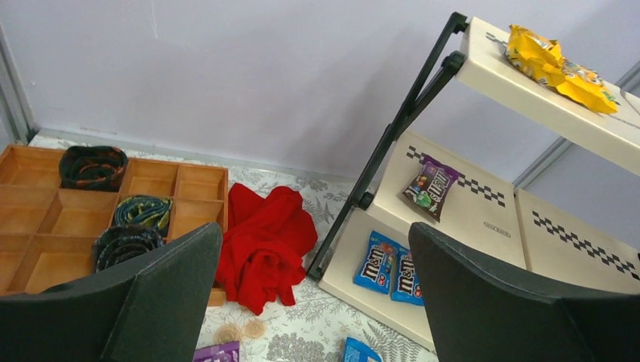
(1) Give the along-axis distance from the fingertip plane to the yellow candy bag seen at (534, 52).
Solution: Approximately 22.5cm
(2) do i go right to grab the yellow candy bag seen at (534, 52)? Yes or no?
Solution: Yes
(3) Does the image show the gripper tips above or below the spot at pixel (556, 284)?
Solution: Above
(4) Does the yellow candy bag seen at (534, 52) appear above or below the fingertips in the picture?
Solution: Above
